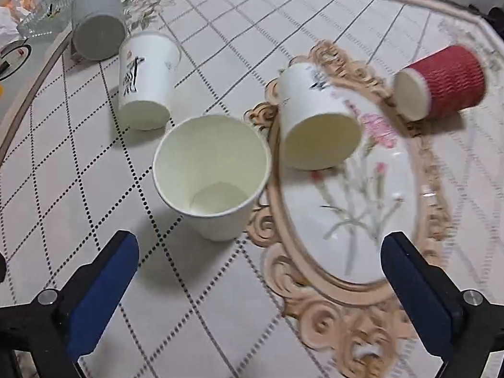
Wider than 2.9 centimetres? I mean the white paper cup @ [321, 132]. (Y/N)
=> Y.
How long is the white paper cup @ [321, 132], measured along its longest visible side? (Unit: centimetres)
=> 10.1
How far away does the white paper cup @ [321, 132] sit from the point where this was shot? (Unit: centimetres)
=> 24.2
